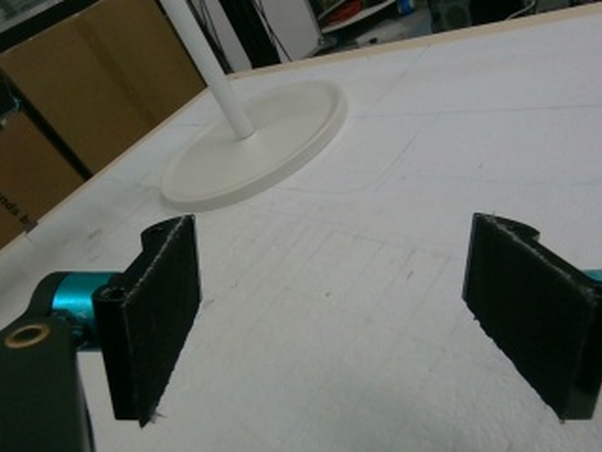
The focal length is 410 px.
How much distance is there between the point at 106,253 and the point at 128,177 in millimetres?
173

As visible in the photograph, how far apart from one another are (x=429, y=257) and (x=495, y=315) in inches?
4.66

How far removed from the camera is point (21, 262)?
0.465m

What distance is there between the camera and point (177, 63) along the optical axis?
1.920 meters

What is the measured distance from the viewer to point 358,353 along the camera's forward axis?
18.6 centimetres

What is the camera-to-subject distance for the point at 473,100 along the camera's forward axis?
0.304 meters

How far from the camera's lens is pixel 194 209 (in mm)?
362

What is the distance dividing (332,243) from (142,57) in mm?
1899

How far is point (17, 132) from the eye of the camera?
5.329ft

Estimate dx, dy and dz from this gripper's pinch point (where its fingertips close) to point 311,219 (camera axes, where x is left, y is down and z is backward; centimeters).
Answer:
(-0.1, -1.1, -16.7)

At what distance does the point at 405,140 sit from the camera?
30.3 centimetres

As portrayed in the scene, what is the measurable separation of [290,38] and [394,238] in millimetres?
2150

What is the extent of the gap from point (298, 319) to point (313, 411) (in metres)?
0.052

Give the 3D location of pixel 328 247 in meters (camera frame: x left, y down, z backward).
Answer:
(-0.016, 0.013, -0.250)

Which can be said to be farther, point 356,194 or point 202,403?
point 356,194

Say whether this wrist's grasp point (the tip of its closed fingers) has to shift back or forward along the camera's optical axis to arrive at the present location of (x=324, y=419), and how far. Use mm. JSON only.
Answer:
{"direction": "forward", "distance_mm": 57}

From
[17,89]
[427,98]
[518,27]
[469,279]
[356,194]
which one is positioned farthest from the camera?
[17,89]

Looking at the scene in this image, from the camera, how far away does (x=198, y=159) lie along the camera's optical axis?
434 mm

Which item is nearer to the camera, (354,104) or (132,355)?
(132,355)

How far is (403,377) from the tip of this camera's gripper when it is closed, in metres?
0.087

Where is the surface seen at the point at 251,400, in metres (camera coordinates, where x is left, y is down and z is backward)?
(0.023, 0.082, -0.191)

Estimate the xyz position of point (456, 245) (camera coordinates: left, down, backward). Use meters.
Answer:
(-0.078, 0.010, -0.208)

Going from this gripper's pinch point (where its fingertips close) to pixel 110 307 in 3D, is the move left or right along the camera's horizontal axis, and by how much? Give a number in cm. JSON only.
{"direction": "left", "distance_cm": 3.7}

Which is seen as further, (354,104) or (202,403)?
(354,104)

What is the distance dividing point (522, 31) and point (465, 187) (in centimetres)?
20.9

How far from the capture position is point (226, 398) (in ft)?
0.648

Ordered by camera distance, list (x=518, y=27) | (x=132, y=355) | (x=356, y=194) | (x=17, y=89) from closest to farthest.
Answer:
1. (x=132, y=355)
2. (x=356, y=194)
3. (x=518, y=27)
4. (x=17, y=89)
